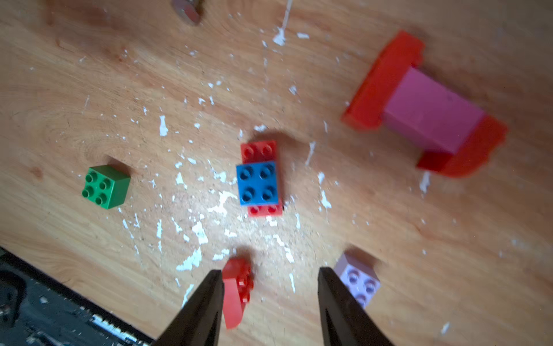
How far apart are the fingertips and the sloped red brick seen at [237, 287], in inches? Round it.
4 in
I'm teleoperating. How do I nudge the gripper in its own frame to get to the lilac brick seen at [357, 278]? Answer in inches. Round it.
right: 3 in, down: 3 in, forward: 2 in
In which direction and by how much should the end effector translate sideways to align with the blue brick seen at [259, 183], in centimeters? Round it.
left: 1 cm
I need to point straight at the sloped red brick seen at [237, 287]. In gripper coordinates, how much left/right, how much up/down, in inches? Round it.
left: 1 in, down: 3 in
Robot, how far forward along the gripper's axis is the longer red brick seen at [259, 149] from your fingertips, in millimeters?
94 mm
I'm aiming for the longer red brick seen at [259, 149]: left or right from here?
left
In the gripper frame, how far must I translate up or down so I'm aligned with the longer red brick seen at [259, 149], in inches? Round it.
up: 1 in
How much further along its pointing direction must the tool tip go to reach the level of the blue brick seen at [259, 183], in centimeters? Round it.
7 cm
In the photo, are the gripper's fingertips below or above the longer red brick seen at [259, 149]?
below
